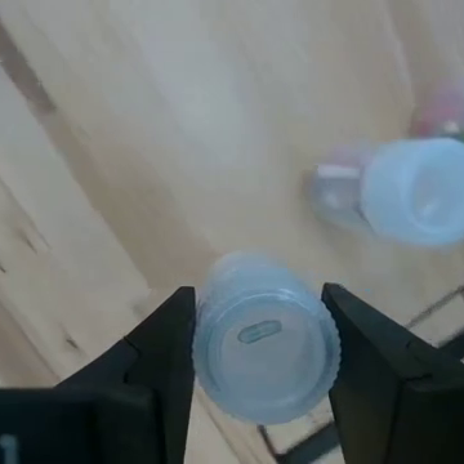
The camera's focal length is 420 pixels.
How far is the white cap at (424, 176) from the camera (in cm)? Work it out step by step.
Actual size: about 3.0 cm
Edges: (424, 139), (424, 245)
Size in pixels = 245 - 139 = 106 px
Depth = focal length * actual size / size in pixels = 420 * 3.0 / 106 = 11.9 cm
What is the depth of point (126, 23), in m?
0.153
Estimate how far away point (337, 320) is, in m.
0.087
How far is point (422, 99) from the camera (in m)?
0.176
